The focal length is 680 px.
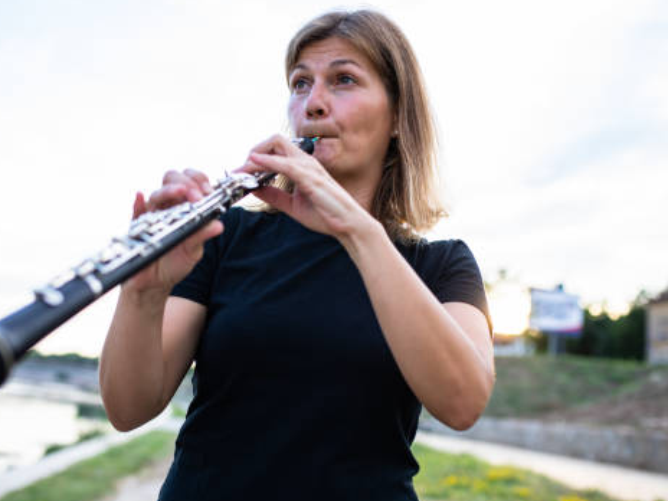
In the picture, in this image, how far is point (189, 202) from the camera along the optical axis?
4.70 ft

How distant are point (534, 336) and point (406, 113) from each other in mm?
54013

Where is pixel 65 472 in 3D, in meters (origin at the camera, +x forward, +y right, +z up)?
(8.05, -3.26, -2.70)

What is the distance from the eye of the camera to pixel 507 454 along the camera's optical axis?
14475mm

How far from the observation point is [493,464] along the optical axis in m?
11.4

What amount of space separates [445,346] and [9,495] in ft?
20.8

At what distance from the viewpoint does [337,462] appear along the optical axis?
1.43m

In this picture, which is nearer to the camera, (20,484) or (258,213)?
(258,213)

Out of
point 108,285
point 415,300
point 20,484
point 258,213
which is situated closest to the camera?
point 108,285

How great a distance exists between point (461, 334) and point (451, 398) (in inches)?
5.3

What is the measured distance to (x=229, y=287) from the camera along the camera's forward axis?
1655 millimetres

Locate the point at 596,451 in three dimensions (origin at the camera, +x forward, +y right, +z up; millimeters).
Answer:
(13769, 5178, -3966)

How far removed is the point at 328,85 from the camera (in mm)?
1835

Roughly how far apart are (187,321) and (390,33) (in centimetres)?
100

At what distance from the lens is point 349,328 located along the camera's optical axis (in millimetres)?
1530

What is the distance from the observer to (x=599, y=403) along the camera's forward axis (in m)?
18.6

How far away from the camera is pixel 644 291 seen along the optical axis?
194 feet

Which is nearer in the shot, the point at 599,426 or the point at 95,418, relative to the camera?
the point at 599,426

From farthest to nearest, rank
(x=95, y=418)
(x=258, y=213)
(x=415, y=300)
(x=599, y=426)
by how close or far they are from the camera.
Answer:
(x=95, y=418) > (x=599, y=426) > (x=258, y=213) > (x=415, y=300)

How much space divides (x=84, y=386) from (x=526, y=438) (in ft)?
122

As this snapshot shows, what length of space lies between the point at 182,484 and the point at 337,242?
69 cm

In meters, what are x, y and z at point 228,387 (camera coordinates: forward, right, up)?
(1.48, -0.23, -0.30)
